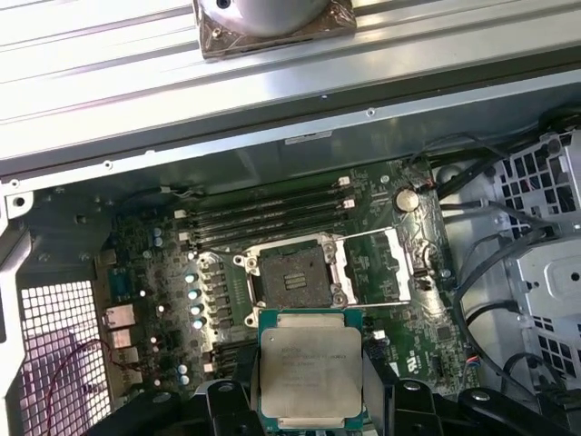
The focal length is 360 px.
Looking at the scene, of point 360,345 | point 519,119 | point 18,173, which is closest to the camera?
point 360,345

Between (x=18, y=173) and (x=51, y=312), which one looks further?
(x=51, y=312)

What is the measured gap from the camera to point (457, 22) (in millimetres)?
343

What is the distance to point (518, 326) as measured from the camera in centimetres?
33.1

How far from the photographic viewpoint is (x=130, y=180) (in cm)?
24.9

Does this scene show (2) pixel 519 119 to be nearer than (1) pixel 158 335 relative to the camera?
Yes

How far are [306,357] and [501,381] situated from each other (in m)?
0.251

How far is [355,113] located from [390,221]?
164 millimetres

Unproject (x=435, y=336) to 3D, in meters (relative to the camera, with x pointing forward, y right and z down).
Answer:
(0.319, 0.131, 0.102)

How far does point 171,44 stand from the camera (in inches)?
14.44

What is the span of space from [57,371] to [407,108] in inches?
10.58

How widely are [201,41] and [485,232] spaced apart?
334 mm

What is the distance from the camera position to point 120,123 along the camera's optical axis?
1.151ft

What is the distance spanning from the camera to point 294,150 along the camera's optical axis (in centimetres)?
24.7

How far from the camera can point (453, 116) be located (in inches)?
8.84

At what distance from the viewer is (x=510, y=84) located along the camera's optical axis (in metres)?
0.183

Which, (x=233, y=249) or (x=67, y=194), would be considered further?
(x=233, y=249)

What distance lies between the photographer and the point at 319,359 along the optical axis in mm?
153

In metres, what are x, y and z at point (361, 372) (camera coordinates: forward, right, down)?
(0.152, 0.031, 0.064)

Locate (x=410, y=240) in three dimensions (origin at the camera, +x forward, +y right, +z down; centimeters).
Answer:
(32.6, 11.1, 1.6)

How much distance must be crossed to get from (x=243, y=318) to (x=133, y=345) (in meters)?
0.095

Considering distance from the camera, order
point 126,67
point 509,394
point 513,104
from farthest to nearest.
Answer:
1. point 126,67
2. point 509,394
3. point 513,104

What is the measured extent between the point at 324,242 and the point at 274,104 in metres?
0.163
